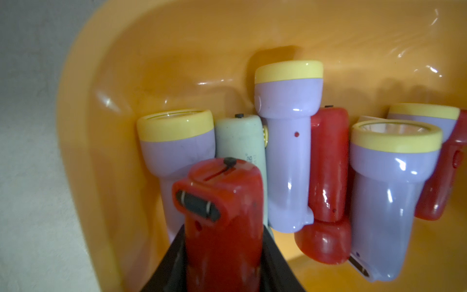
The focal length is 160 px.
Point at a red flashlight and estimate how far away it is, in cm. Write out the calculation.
Position in the image: (323, 240)
Endpoints: (320, 108), (323, 262)
Apparent size = √((323 - 320)² + (262 - 108)²) = 154 px
Real size ≈ 11.8 cm
Depth = focal length · real size / apparent size = 160 · 11.8 / 154 = 12.3 cm
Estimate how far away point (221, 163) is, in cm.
8.1
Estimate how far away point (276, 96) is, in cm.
10.7
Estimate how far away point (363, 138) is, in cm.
12.0
